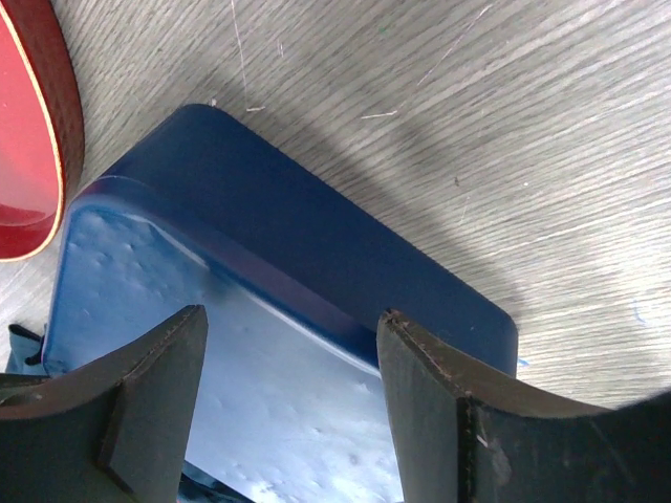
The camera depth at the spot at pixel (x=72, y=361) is 8.6 inches.
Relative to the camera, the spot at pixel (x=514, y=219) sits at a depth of 6.6 inches.
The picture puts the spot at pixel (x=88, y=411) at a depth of 2.5 inches.
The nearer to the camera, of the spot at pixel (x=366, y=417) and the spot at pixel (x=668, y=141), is the spot at pixel (x=668, y=141).
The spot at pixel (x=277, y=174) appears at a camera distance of 6.8 inches.
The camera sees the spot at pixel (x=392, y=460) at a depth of 7.2 inches.
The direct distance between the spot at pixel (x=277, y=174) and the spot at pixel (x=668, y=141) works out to 4.8 inches.
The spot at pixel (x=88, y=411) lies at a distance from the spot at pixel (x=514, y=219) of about 5.9 inches.
